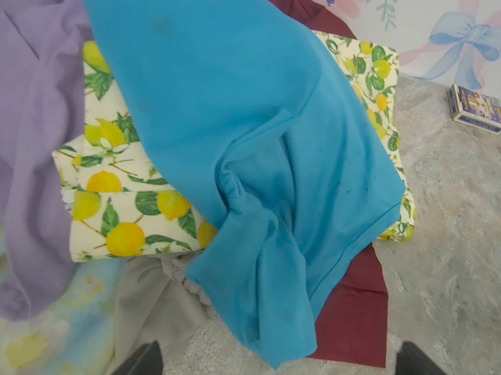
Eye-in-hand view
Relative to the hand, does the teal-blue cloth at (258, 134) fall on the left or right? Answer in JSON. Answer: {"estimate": "left"}
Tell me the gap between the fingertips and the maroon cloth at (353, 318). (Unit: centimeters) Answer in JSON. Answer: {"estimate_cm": 21.0}
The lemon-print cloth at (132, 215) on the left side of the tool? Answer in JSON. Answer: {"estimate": true}
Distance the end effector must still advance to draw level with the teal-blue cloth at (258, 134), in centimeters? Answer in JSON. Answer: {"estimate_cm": 12.0}
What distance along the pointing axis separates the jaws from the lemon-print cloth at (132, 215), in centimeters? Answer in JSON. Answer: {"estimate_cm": 9.3}
